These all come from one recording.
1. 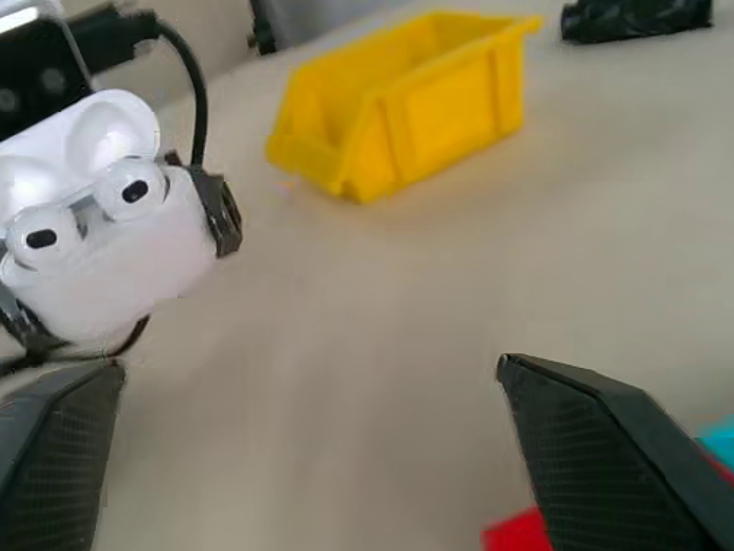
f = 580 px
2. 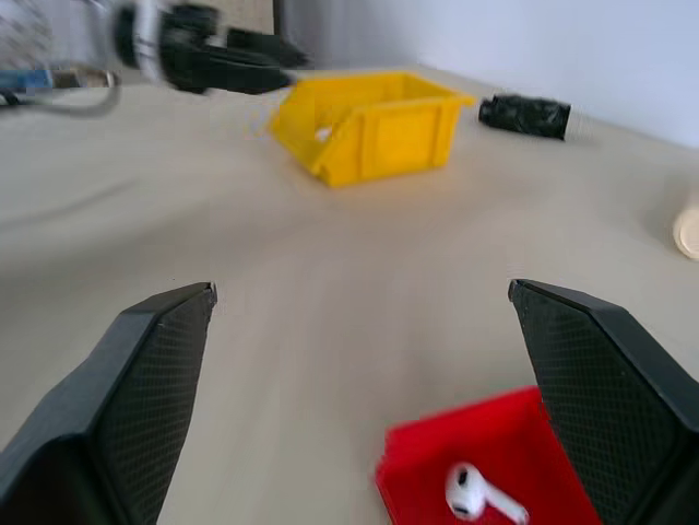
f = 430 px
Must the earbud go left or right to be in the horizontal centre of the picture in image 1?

Right

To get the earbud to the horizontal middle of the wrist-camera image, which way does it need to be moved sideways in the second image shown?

Left

